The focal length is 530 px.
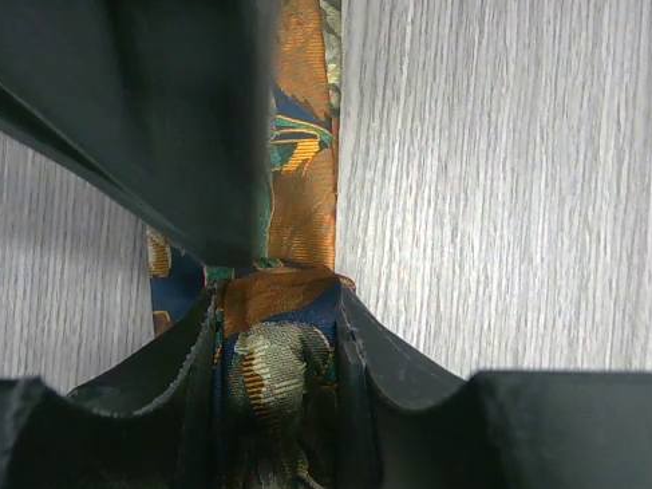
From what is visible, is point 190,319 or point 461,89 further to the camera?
point 461,89

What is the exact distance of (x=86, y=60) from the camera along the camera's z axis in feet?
0.262

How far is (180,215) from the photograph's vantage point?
0.105 meters

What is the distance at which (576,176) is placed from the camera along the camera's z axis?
0.575 ft

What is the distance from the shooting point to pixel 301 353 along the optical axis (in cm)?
12.5

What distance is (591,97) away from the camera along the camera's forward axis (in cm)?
17.5

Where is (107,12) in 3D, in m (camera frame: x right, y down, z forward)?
(-0.032, -0.034, 0.075)

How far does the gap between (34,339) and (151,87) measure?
108 mm

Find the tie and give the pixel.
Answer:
[272, 401]

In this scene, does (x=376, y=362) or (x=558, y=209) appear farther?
(x=558, y=209)

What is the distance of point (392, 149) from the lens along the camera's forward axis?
0.550 ft

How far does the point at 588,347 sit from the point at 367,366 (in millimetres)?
118

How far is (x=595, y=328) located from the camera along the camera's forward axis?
0.581ft

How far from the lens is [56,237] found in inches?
6.13

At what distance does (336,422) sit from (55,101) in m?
0.076

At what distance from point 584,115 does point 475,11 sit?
0.162 ft

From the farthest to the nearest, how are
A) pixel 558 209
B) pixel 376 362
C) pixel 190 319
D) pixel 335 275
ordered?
pixel 558 209 → pixel 335 275 → pixel 190 319 → pixel 376 362

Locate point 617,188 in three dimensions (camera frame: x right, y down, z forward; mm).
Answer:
(96, -19, 177)
